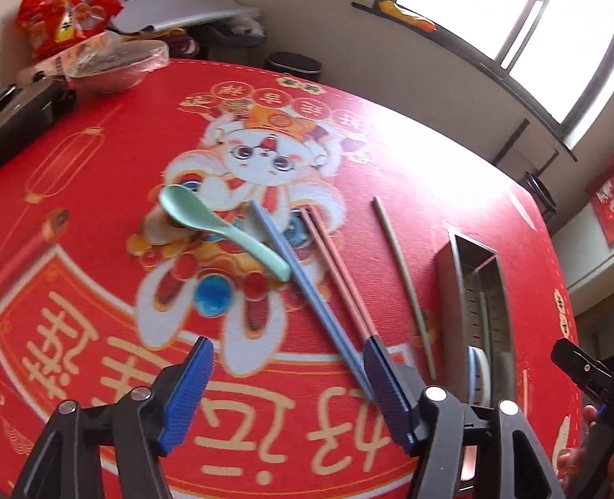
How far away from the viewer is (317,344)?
220 millimetres

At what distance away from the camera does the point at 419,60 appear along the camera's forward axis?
930mm

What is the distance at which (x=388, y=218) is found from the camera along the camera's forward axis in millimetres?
329

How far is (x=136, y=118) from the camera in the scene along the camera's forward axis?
319 millimetres

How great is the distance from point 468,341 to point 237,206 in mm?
267

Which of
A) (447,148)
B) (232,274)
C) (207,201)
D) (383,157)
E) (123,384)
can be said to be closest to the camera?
(123,384)

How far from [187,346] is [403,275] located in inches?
8.80

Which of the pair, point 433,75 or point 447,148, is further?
point 433,75

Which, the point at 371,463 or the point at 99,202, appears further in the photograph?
the point at 99,202

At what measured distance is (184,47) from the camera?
590 millimetres

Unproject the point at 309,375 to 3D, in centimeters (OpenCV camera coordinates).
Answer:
(0.3, 10.1, 20.4)

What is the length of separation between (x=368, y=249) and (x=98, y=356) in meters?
0.279

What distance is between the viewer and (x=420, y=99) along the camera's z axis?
1.093 m

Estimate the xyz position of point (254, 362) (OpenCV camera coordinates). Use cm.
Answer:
(-4.0, 8.8, 19.8)

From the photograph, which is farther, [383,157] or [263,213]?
[383,157]

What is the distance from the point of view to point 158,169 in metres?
0.276

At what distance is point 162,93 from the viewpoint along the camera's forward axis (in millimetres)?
372

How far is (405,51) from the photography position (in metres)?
0.911

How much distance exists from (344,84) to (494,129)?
82.6 cm

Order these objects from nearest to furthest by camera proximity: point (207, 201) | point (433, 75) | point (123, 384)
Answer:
point (123, 384), point (207, 201), point (433, 75)

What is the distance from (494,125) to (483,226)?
1.149m

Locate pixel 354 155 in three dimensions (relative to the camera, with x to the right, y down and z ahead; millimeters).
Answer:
(71, -138, 385)

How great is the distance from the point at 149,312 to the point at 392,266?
9.63 inches
